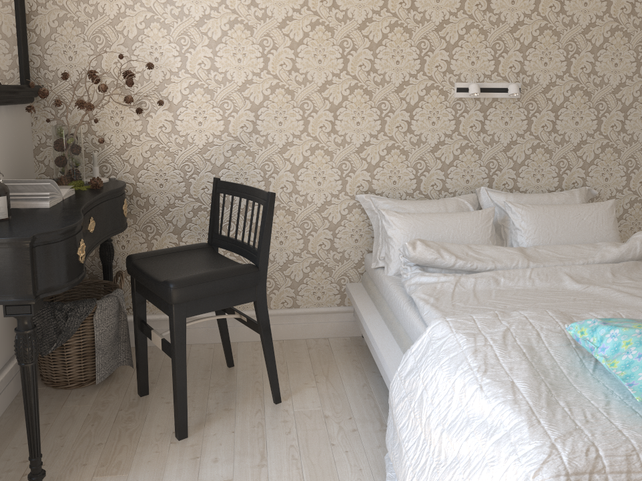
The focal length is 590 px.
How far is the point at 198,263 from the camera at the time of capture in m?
2.29

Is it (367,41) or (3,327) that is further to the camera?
(367,41)

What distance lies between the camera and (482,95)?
279 cm

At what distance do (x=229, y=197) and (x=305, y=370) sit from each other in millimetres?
864

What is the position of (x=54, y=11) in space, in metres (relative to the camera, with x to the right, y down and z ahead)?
(-1.16, -1.00, 2.48)

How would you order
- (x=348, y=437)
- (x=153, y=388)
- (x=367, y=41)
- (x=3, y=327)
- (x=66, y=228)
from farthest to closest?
(x=367, y=41), (x=153, y=388), (x=3, y=327), (x=348, y=437), (x=66, y=228)

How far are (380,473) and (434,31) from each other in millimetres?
1913

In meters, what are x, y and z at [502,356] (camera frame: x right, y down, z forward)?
(0.49, 0.31, 1.62)

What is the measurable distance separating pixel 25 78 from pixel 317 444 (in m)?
1.92

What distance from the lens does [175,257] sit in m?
2.34

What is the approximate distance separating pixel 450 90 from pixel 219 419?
179 cm

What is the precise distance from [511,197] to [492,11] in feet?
2.95

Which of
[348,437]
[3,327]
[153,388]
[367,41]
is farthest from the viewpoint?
[367,41]

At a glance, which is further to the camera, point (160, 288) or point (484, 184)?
point (484, 184)

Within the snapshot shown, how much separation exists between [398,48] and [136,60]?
1.19 m

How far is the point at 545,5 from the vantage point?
274cm

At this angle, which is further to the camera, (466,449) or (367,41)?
(367,41)

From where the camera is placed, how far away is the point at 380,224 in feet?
9.15

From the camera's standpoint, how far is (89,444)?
84.3 inches

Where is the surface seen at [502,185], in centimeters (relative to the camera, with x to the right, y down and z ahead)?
(91, -28, 295)

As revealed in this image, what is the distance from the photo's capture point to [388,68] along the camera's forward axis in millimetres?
2724

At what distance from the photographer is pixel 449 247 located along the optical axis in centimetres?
249

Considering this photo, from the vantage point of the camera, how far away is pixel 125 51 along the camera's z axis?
101 inches
